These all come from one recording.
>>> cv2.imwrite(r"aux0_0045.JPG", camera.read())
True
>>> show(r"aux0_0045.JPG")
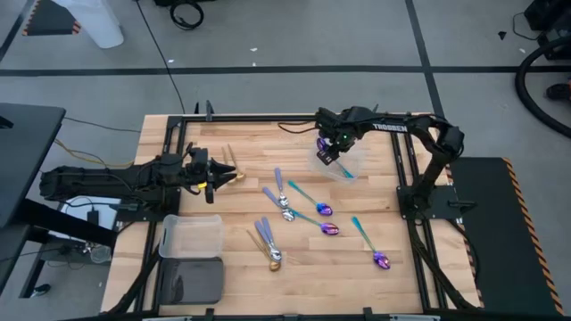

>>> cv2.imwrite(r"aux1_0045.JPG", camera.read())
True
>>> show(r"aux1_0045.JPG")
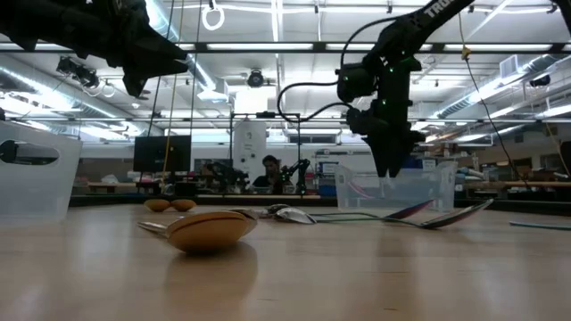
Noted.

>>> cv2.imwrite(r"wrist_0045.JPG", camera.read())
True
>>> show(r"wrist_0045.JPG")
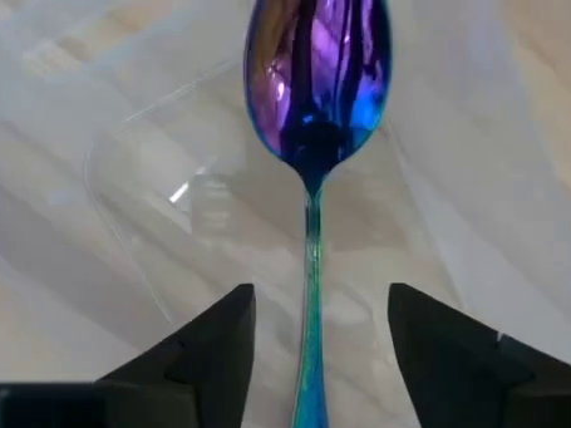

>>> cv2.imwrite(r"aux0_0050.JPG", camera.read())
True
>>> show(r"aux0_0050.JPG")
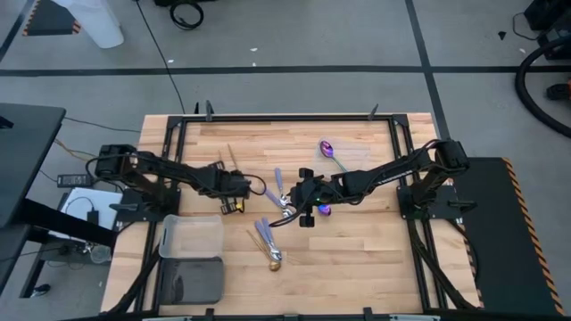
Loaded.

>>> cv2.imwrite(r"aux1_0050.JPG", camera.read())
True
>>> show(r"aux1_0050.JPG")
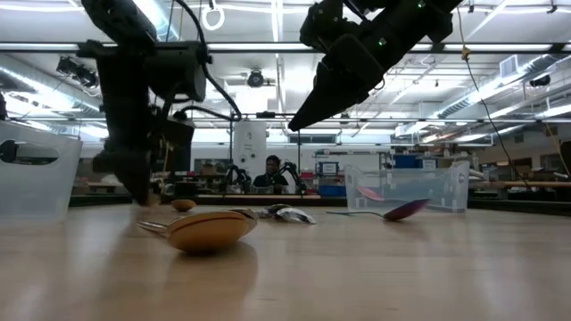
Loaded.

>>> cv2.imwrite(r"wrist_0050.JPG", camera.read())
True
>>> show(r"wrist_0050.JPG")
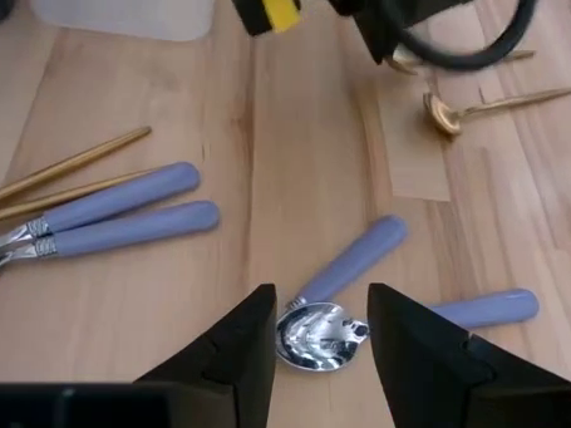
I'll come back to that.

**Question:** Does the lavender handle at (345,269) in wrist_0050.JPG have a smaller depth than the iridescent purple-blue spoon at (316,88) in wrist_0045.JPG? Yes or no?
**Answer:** no

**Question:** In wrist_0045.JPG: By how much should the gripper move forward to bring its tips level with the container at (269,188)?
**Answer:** 2.6 in

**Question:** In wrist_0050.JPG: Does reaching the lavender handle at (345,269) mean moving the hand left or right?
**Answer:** right

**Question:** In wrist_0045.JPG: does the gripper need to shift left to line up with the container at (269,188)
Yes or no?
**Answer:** yes

